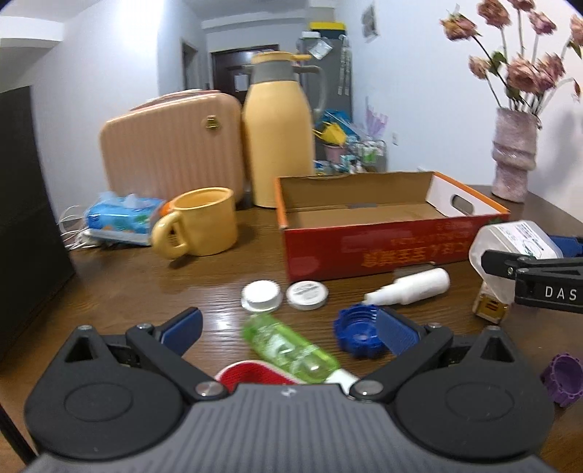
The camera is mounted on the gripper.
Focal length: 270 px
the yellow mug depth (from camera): 36.7 cm
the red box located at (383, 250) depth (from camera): 30.4 cm
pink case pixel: (171, 145)
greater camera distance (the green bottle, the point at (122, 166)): The point at (122, 166)
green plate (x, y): Not in this picture
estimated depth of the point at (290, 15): 331.7 cm
